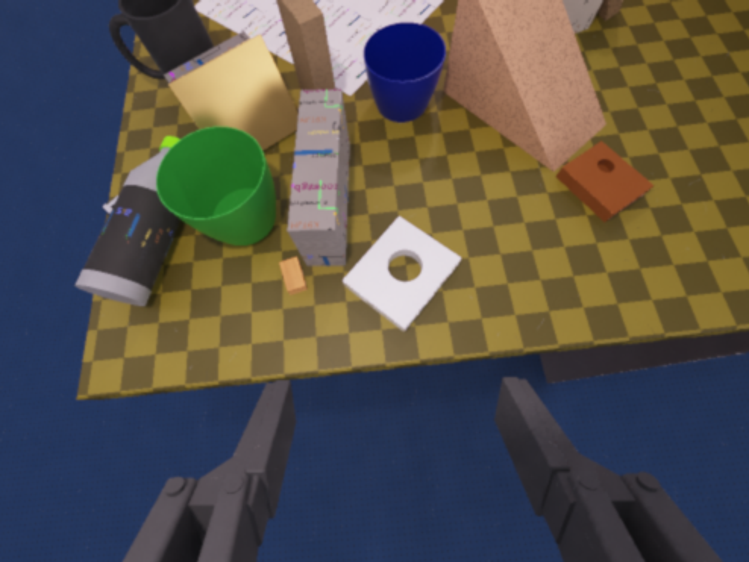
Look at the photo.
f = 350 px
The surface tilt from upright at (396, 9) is 90°.
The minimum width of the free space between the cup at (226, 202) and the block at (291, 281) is 3.7 centimeters.
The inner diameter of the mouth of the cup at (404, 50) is 8.4 centimeters.
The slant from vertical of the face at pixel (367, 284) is 90°.
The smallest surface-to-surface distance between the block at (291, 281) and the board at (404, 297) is 3.7 centimeters.
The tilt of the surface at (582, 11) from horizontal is 90°.
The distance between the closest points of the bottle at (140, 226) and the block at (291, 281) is 11.8 centimeters.
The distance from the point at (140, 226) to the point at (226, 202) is 9.2 centimeters.
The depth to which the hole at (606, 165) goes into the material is 0.9 centimeters.
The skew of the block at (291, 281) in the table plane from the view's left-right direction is 71°.
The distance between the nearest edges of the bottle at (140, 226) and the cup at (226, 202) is 1.4 centimeters.
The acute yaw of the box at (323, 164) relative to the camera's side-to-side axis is 90°.
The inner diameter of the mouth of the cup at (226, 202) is 9.7 centimeters.
